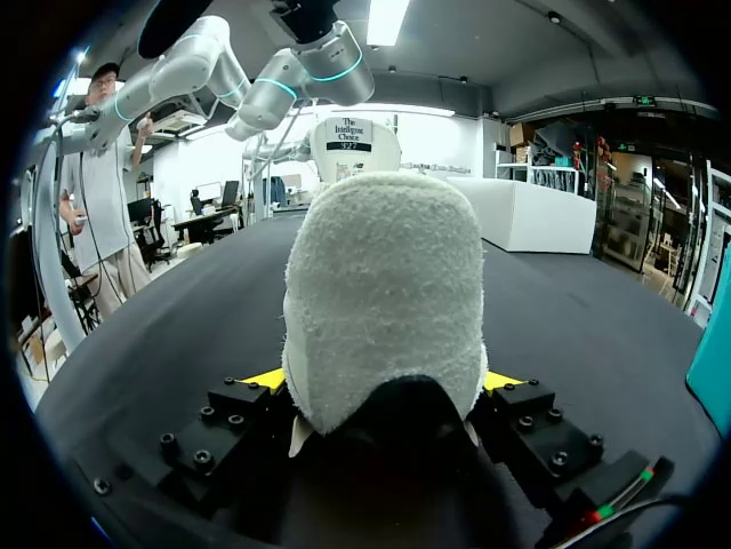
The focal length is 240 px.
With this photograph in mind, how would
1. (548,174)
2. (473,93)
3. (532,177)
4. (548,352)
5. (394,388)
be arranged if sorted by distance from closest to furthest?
1. (394,388)
2. (548,352)
3. (548,174)
4. (532,177)
5. (473,93)

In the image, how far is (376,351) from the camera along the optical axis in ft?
0.198

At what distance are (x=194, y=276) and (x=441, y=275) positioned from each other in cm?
40.0

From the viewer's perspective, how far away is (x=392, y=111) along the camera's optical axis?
3939 millimetres

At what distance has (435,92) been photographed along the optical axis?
3.625 metres

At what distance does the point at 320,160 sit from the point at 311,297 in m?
0.145

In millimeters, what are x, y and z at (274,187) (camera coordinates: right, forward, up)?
(-1547, 3012, 1353)

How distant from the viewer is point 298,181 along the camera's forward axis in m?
4.031

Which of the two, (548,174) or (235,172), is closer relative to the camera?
(548,174)

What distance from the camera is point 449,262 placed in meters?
0.061

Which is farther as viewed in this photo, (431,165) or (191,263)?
(431,165)

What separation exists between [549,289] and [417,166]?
405.9cm

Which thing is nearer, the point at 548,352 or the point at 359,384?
the point at 359,384

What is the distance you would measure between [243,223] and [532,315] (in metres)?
2.437

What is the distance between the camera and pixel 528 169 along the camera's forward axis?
318.6cm

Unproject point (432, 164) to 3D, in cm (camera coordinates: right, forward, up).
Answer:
(97.4, 423.5, 229.1)

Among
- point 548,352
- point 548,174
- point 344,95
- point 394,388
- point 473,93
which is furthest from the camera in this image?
point 473,93

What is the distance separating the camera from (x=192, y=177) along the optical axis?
3.748 meters

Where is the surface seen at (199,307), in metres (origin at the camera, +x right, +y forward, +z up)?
(-0.210, 0.216, -0.029)

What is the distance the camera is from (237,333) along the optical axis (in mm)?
181

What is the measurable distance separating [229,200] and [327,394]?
2.313 meters

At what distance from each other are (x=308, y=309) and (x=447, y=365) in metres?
0.041

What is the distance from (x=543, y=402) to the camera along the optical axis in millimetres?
61
